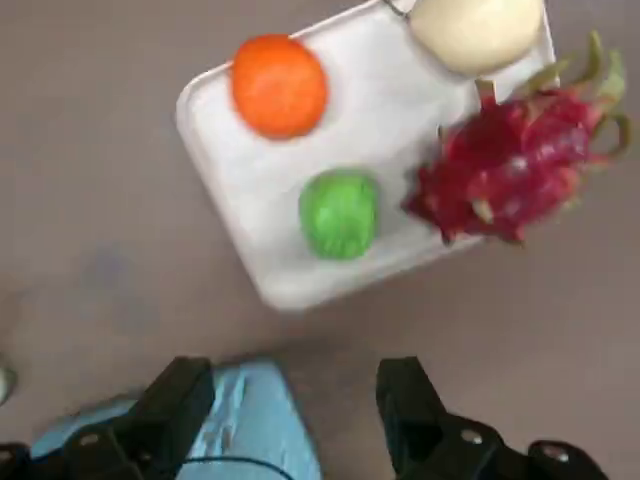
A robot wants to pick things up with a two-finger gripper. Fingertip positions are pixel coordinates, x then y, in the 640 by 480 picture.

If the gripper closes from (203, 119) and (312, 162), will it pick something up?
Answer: No

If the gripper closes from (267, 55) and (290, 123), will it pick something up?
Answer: No

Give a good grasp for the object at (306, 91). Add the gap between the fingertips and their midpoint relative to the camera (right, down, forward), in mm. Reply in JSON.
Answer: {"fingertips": [[230, 126], [329, 55]], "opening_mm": 90, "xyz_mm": [-33, -113, 286]}

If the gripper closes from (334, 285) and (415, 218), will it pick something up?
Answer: No

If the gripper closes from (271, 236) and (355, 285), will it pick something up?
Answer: No

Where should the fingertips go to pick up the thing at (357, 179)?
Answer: [[291, 215], [385, 213]]

